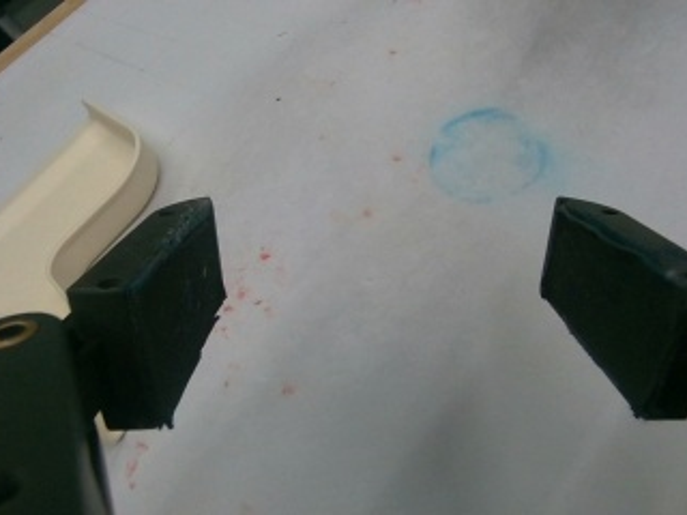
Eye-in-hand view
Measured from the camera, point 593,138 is 17.3 cm away.
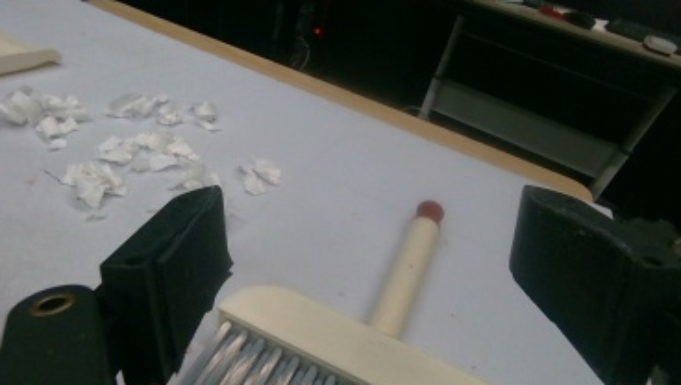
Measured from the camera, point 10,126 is 31.2 cm away.
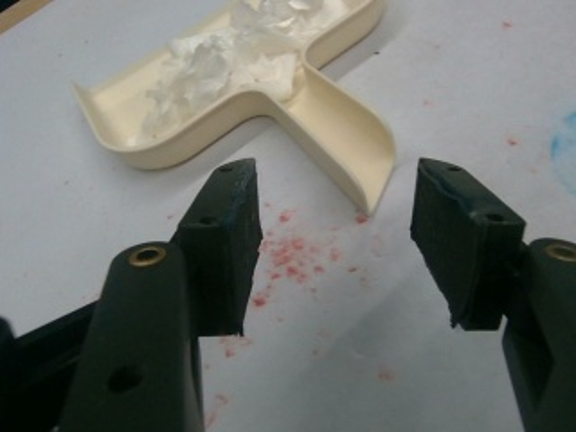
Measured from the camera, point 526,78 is 16.4 cm away.
